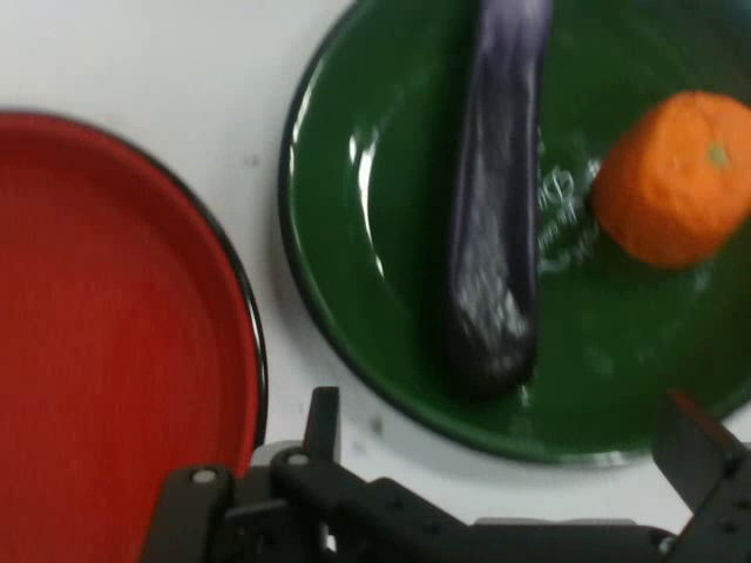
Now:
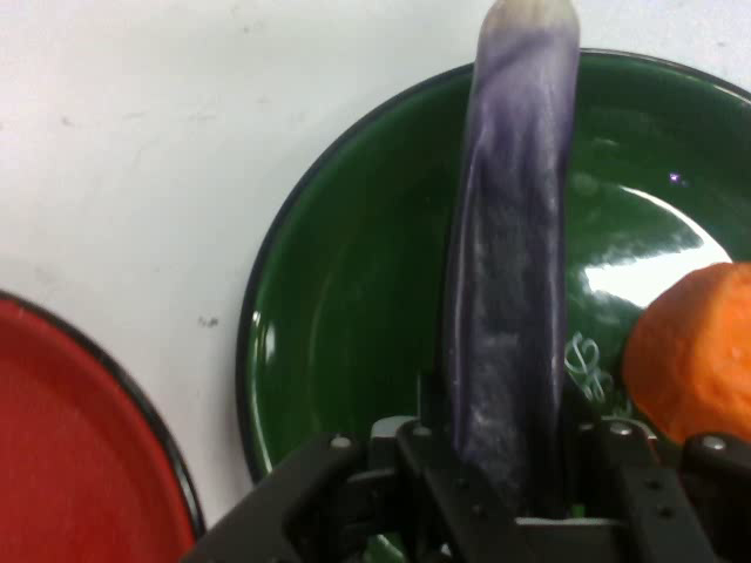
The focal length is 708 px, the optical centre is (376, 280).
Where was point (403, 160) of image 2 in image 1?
[413, 19]
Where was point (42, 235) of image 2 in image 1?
[109, 91]
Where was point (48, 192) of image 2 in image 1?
[112, 55]
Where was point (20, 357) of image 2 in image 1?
[100, 184]
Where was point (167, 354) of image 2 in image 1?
[217, 189]
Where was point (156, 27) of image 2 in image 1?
out of view
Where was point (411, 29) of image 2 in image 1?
out of view
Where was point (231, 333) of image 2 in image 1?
[272, 174]
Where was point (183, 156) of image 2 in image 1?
[225, 23]
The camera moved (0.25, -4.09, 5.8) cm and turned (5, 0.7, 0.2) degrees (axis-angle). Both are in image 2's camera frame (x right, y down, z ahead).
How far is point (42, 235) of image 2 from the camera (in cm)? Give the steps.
In image 1: (109, 91)
Lens distortion: small
Without the rotation = (109, 91) rotated by (-5, -0.7, -0.2) degrees = (104, 156)
Disparity in y = 156 - 235 = -79 px
Pixels from centre = 156 - 280 = -124 px
Depth = (focal length · move down - pixels from centre · move ahead) / disparity = (708 · (-4.09) - (-124) · 5.8) / (-79) = (-2895.72 - (-719.2)) / (-79) = -2176.52 / (-79) = 27.6 cm
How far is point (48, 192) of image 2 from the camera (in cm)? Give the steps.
In image 1: (112, 55)
Lens distortion: small
Without the rotation = (112, 55) rotated by (-5, -0.7, -0.2) degrees = (108, 121)
Disparity in y = 121 - 192 = -71 px
Pixels from centre = 121 - 280 = -159 px
Depth = (focal length · move down - pixels from centre · move ahead) / disparity = (708 · (-4.09) - (-159) · 5.8) / (-71) = (-2895.72 - (-922.2)) / (-71) = -1973.52 / (-71) = 27.8 cm
